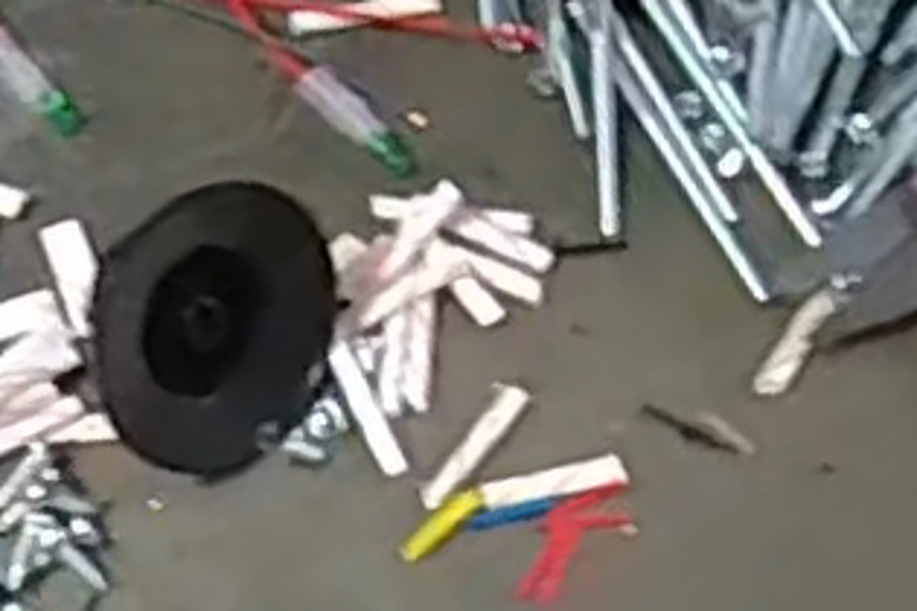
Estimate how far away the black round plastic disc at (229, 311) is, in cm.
29.4
